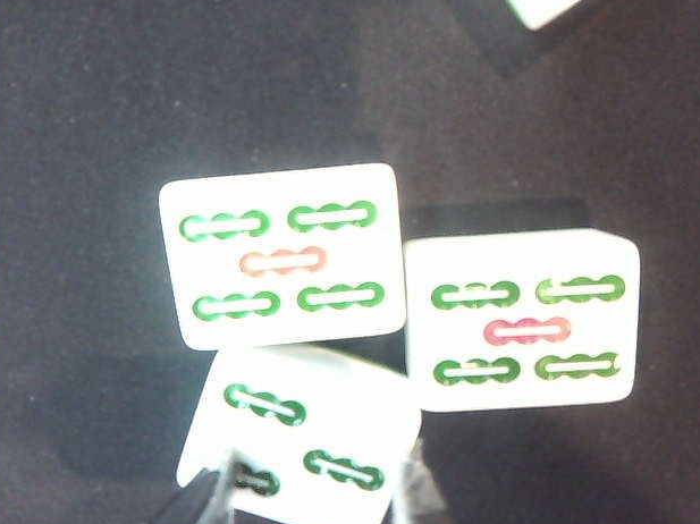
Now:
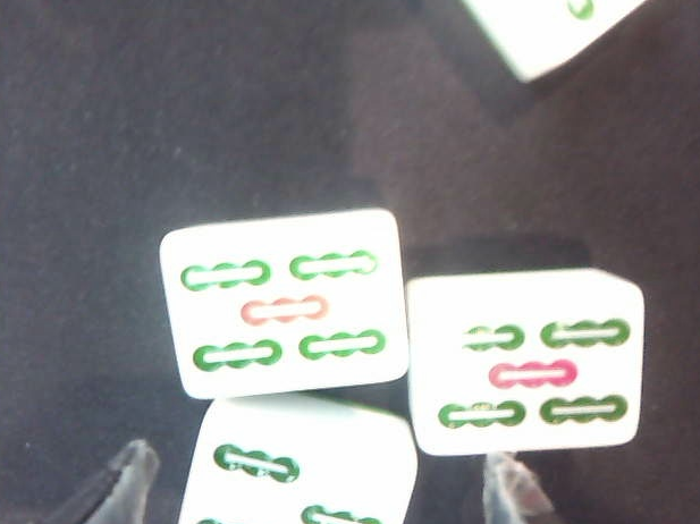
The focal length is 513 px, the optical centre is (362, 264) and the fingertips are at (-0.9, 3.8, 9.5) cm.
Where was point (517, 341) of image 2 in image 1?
[512, 298]
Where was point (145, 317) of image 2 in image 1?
[146, 271]
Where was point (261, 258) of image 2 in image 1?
[259, 208]
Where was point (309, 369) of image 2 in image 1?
[307, 321]
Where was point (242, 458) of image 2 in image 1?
[250, 398]
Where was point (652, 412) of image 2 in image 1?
[650, 371]
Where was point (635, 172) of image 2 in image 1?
[639, 128]
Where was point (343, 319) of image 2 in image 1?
[341, 271]
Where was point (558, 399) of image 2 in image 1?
[553, 356]
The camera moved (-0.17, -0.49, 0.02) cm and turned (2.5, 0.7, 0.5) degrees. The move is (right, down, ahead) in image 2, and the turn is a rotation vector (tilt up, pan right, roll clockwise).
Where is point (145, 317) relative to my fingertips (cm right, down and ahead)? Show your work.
Same point in image 1: (146, 271)
Lens distortion: small
Without the rotation = (146, 271) rotated by (-2.5, -0.7, -0.5) degrees = (138, 295)
Shift in y = 295 − 317 = -22 px
Pixels from centre = 295 − 264 = 31 px
Depth = (focal length × move down − pixels from centre × move ahead) / shift = (513 × (-0.49) − 31 × 0.02) / (-22) = (-251.37 − 0.62) / (-22) = -251.99 / (-22) = 11.5 cm
Right of the camera = (x − centre x) × depth / focal length = (145 − 362) × 11.5 / 513 = -4.9 cm
Down from the camera = (y − centre y) × depth / focal length = (317 − 264) × 11.5 / 513 = 1.2 cm
Offset = (right, down, depth) − fingertips = (-4.9, 1.2, 11.5) − (-0.9, 3.8, 9.5) = (-4.0, -2.6, 2.0) cm
Between the fingers? no
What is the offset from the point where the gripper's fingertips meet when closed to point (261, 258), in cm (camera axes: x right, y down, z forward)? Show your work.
Same point in image 1: (259, 208)
Lens distortion: small
Without the rotation = (259, 208) rotated by (-2.5, -0.7, -0.5) degrees = (252, 231)
Shift in y = 231 − 258 = -27 px
Pixels from centre = 231 − 264 = -33 px
Depth = (focal length × move down − pixels from centre × move ahead) / shift = (513 × (-0.49) − (-33) × 0.02) / (-27) = (-251.37 − (-0.66)) / (-27) = -250.71 / (-27) = 9.3 cm
Right of the camera = (x − centre x) × depth / focal length = (261 − 362) × 9.3 / 513 = -1.8 cm
Down from the camera = (y − centre y) × depth / focal length = (258 − 264) × 9.3 / 513 = -0.1 cm
Offset = (right, down, depth) − fingertips = (-1.8, -0.1, 9.3) − (-0.9, 3.8, 9.5) = (-0.9, -3.9, -0.2) cm
Between the fingers? no
